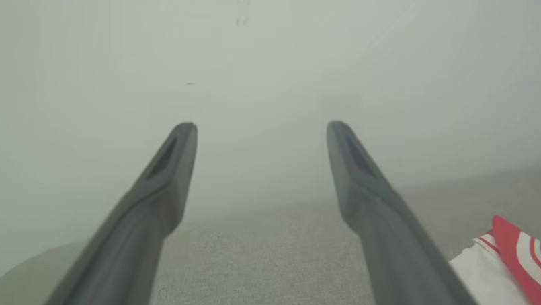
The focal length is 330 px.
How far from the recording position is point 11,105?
1.826 feet

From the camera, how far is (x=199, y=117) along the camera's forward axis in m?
0.585

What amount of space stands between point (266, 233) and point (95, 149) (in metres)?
0.371

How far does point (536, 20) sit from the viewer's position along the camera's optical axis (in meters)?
0.554

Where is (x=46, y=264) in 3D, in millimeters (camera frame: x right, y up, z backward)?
(-304, -151, -460)

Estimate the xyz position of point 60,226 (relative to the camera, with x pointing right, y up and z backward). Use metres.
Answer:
(-0.412, -0.144, -0.660)

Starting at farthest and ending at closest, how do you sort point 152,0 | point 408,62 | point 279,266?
1. point 408,62
2. point 152,0
3. point 279,266

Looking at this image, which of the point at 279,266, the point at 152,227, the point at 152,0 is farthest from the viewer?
the point at 152,0

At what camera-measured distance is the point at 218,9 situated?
0.516 m

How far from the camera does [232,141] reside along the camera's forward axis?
1.997 feet

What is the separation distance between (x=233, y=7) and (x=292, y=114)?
212 millimetres

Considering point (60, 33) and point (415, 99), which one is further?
point (415, 99)

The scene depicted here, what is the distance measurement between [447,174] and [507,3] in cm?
33.6

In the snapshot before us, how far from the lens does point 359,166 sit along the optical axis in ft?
0.284

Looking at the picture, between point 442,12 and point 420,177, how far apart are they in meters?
0.318

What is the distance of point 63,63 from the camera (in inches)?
21.01

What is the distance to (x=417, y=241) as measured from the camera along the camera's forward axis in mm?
68

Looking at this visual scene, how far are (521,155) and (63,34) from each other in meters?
0.892

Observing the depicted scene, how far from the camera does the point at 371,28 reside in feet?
1.780

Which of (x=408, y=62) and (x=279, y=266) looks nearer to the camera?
(x=279, y=266)

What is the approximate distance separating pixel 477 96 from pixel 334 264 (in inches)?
18.32

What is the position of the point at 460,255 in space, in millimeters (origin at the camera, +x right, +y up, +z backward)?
(191, -103, -341)
